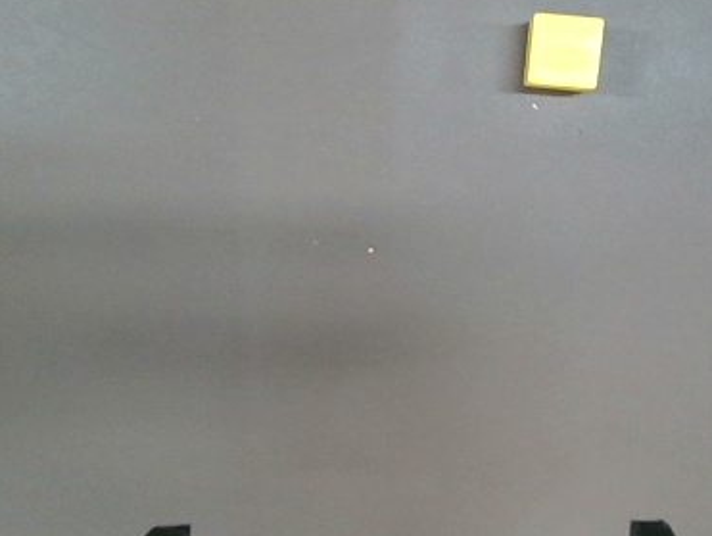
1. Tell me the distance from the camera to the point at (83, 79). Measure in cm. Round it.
61
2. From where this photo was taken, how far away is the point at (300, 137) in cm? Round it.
59
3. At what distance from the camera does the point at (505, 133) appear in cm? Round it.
57
